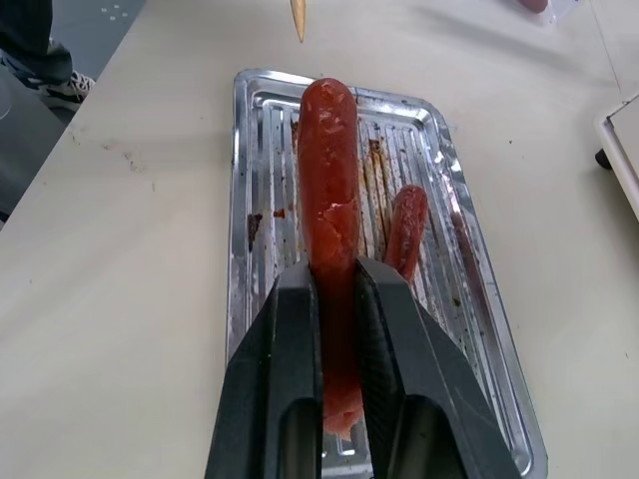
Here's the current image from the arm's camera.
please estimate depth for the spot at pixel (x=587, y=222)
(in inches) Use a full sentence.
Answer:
In this image, the depth of the spot at pixel (x=587, y=222) is roughly 10.9 in.
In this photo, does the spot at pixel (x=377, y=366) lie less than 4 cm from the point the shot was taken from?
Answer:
No
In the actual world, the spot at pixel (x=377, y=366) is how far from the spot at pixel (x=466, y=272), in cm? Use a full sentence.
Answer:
Measured point to point, the spot at pixel (x=377, y=366) and the spot at pixel (x=466, y=272) are 17.7 cm apart.
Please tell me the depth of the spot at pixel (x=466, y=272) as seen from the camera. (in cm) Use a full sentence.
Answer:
From the lens, the spot at pixel (x=466, y=272) is about 22.4 cm away.
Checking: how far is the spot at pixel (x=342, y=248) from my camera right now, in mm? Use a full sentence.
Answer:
From where the picture was taken, the spot at pixel (x=342, y=248) is about 87 mm away.
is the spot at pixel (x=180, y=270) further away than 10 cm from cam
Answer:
Yes
